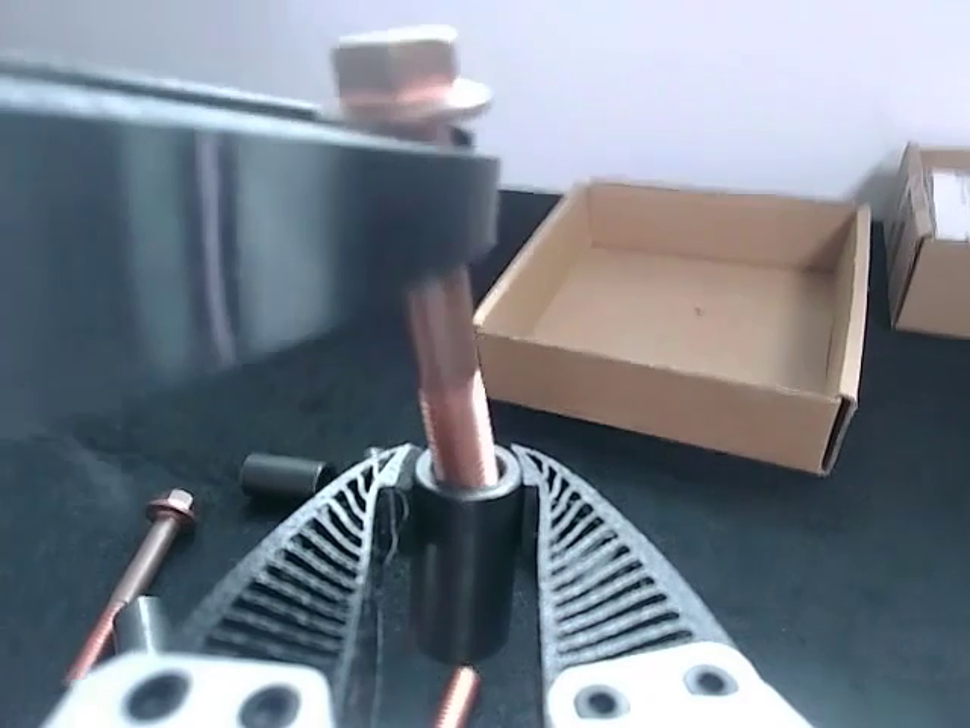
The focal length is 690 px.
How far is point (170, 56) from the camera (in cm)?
55.9
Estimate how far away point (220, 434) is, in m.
0.32
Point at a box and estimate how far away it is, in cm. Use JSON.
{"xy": [675, 314], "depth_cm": 35.2}
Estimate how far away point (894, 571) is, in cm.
23.5
